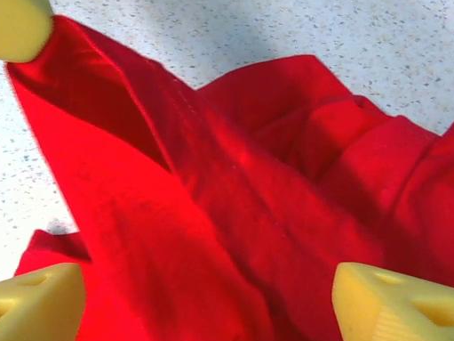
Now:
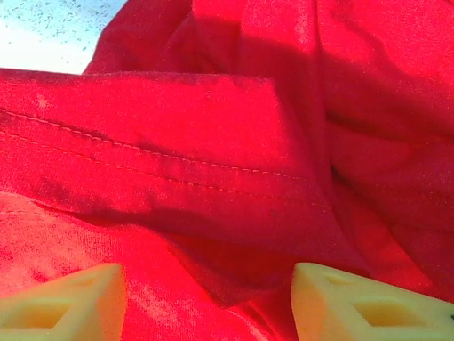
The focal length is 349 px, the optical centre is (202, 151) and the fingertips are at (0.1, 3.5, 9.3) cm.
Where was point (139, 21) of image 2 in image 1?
[258, 86]
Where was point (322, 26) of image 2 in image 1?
[402, 201]
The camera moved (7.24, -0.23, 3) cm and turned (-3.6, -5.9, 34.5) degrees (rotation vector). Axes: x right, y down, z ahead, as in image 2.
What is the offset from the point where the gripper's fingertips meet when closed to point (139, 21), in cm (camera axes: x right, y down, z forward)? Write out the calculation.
Same point in image 1: (258, 86)
Lens distortion: small
Corrected for the turn = (258, 86) rotated by (3.6, 5.9, -34.5) degrees = (239, 31)
Parallax in x = 239 − 139 = 100 px
Pixels from centre = 239 − 202 = 37 px
Depth = (focal length × move right − pixels from centre × move ahead) / parallax = (349 × 7.24 − 37 × 3) / 100 = (2526.76 − 111) / 100 = 2415.76 / 100 = 24.2 cm
Right of the camera = (x − centre x) × depth / focal length = (139 − 202) × 24.2 / 349 = -4.4 cm
Down from the camera = (y − centre y) × depth / focal length = (21 − 151) × 24.2 / 349 = -9.0 cm
Offset = (right, down, depth) − fingertips = (-4.4, -9.0, 24.2) − (0.1, 3.5, 9.3) = (-4.5, -12.5, 14.9) cm
If I closed now, would that point be between the fingertips? no
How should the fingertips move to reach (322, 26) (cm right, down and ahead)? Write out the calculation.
Same point in image 1: (402, 201)
Lens distortion: small
Corrected for the turn = (402, 201) rotated by (3.6, 5.9, -34.5) degrees = (438, 41)
Parallax in x = 438 − 322 = 116 px
Pixels from centre = 438 − 202 = 236 px
Depth = (focal length × move right − pixels from centre × move ahead) / parallax = (349 × 7.24 − 236 × 3) / 116 = (2526.76 − 708) / 116 = 1818.76 / 116 = 15.7 cm
Right of the camera = (x − centre x) × depth / focal length = (322 − 202) × 15.7 / 349 = 5.4 cm
Down from the camera = (y − centre y) × depth / focal length = (26 − 151) × 15.7 / 349 = -5.6 cm
Offset = (right, down, depth) − fingertips = (5.4, -5.6, 15.7) − (0.1, 3.5, 9.3) = (5.3, -9.1, 6.4) cm
If I closed now, would that point be between the fingertips? no
